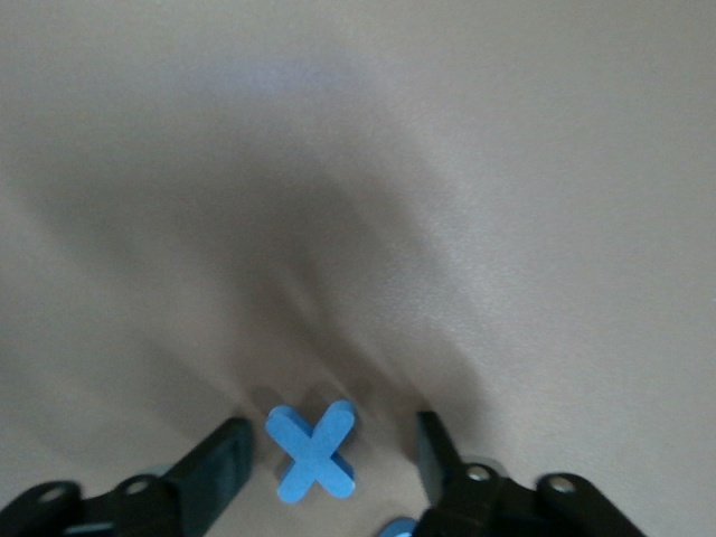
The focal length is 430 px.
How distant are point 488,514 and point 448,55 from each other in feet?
0.407

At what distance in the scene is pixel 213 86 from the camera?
12.8 centimetres

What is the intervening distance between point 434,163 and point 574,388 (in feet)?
0.297

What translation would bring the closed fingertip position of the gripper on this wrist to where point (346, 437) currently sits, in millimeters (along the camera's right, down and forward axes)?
(6, -3, -18)

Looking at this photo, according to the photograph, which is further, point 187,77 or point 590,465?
point 590,465

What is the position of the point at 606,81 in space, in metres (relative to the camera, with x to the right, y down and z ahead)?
(0.077, -0.059, 0.134)

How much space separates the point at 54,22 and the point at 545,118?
148 millimetres

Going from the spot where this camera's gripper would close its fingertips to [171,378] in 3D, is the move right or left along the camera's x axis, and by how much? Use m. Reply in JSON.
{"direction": "left", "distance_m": 0.050}

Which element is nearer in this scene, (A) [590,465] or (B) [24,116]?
(B) [24,116]

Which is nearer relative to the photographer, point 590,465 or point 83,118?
point 83,118

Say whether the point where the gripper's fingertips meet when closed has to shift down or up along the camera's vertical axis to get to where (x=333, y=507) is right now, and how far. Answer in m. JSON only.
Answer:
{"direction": "down", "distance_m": 0.022}

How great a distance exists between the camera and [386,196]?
135 millimetres

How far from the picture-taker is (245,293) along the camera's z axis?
0.137m

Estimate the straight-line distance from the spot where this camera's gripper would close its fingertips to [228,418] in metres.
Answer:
0.041

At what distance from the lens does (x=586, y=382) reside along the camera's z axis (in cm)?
14.8

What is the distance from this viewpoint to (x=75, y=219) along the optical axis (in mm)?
131

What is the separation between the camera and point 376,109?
0.431 feet

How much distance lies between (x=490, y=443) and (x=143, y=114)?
0.154 m

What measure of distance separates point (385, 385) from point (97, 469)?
9.9 centimetres

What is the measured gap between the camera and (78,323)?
13.5 cm

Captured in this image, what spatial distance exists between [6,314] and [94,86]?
0.075 metres

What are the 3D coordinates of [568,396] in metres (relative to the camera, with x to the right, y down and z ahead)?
(0.072, 0.044, 0.148)

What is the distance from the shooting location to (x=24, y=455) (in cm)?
14.0

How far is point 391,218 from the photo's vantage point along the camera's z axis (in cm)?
13.6

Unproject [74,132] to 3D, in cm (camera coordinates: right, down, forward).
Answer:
(-8.5, -4.1, 12.7)
